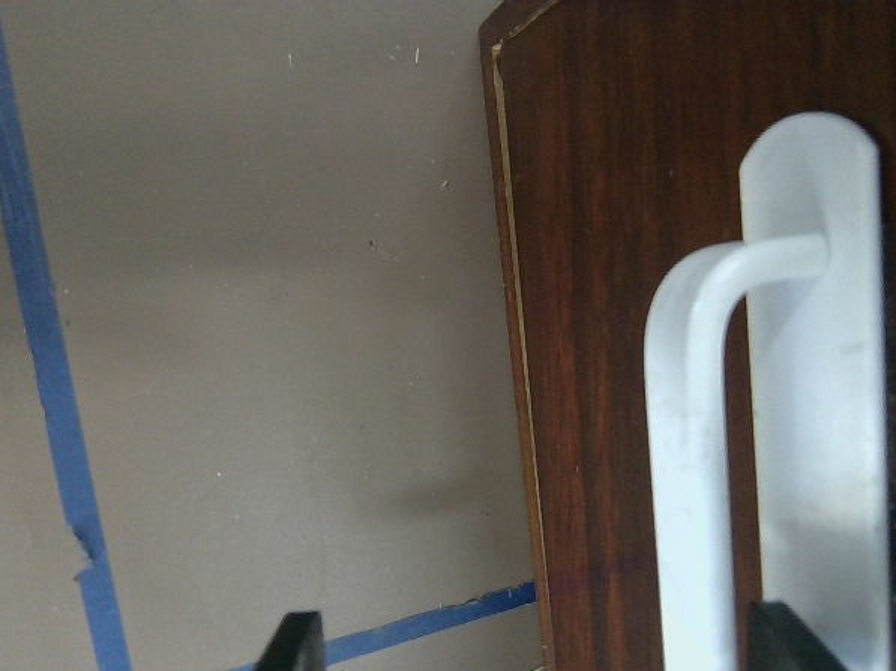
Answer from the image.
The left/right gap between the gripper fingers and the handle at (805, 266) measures 4 centimeters right.
